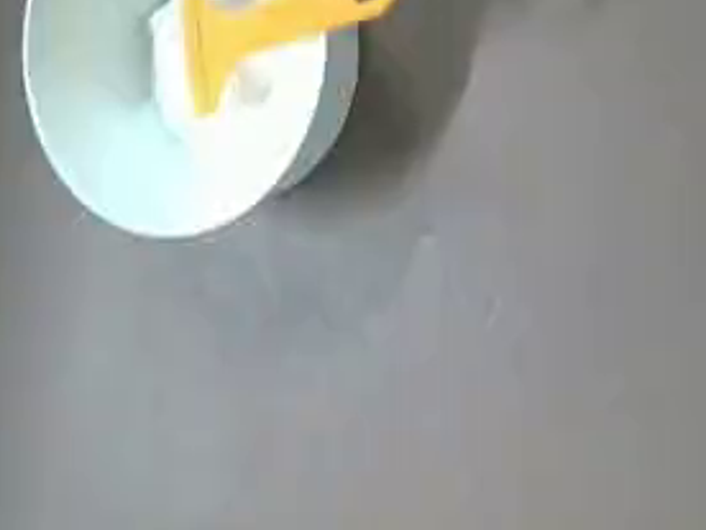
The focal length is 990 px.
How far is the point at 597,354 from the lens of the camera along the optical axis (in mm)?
303

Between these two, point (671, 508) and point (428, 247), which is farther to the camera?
point (428, 247)

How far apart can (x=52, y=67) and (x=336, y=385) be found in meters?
0.146

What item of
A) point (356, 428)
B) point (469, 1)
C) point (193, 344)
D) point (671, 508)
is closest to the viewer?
point (671, 508)

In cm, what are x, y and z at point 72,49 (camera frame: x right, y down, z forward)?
(-9.6, -7.4, 34.7)

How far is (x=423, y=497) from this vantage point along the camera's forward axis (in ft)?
1.095

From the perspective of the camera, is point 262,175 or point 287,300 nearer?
point 262,175

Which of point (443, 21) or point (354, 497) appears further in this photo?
point (354, 497)

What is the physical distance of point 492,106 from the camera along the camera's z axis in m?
0.314

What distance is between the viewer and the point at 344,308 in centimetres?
34.3

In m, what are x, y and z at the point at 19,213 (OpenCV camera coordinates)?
(-0.136, -0.021, 0.410)

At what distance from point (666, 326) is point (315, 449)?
0.131 meters

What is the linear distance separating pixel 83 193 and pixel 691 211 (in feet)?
0.646

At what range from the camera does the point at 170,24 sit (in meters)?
0.354

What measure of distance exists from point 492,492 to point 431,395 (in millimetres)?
38

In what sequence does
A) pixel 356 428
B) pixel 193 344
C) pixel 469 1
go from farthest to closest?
pixel 193 344, pixel 356 428, pixel 469 1

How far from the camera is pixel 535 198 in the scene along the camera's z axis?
0.309m

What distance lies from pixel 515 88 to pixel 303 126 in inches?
2.68

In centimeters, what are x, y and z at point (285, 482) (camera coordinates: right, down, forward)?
(-2.4, 7.9, 35.9)

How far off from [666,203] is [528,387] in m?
0.072

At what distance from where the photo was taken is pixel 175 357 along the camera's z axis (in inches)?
14.87

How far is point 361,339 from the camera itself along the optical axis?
1.117ft

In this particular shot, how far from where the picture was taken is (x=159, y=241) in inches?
14.87
